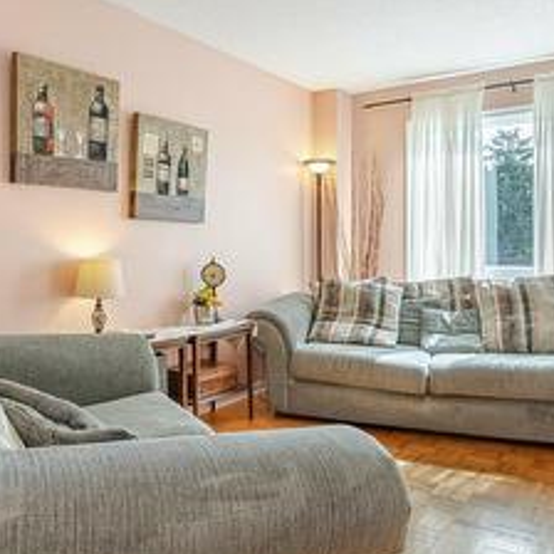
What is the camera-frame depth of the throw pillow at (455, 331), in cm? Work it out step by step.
Opposite edges: (420, 331), (479, 331)
Physical size parallel to the image plane: about 36.7 cm
Size in the image = 479 - 420 = 59 px
Focal length: about 590 px
Distance from the camera = focal length * physical size / size in the image = 590 * 36.7 / 59 = 367.0 cm
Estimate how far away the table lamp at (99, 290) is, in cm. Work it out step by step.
Opposite edges: (99, 256), (99, 334)
Physical size parallel to the image plane: about 37.3 cm
Size in the image = 334 - 256 = 78 px
Distance from the camera = focal length * physical size / size in the image = 590 * 37.3 / 78 = 282.1 cm
